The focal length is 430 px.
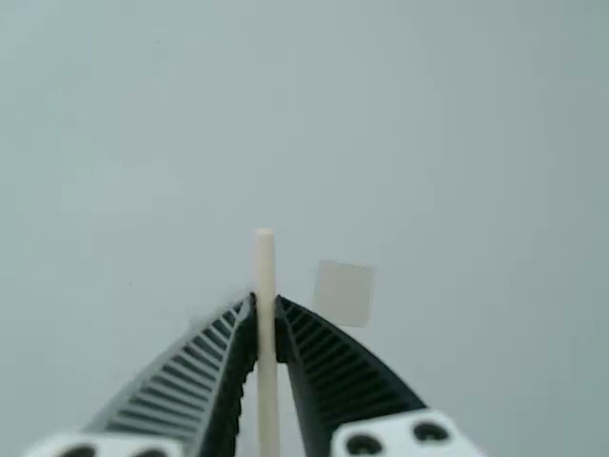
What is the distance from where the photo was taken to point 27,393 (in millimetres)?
323

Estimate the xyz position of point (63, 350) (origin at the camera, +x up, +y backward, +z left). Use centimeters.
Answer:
(-9.3, -33.1, 18.5)

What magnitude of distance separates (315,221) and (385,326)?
0.120m

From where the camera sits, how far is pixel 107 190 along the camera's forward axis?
13.37 inches

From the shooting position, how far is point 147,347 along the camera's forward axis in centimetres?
34.7

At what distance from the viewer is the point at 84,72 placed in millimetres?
335

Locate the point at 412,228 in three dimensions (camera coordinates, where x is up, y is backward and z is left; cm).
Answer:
(0.2, -41.1, -10.3)

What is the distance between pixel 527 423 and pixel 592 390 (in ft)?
0.284

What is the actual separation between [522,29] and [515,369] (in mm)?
348

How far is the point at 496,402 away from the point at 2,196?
1.558 ft

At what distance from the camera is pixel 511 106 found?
1.442ft

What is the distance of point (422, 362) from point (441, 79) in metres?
0.276

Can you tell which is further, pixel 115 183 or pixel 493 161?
pixel 493 161

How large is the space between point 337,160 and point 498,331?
0.772 feet

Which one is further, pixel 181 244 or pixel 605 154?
pixel 605 154

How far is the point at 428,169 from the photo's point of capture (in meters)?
0.416

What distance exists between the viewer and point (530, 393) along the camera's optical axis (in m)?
0.443

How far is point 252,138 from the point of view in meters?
0.375

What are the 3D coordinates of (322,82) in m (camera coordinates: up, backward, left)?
(0.136, -0.397, -0.016)

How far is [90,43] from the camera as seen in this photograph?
0.336 metres

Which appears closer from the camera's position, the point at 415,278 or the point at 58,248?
the point at 58,248
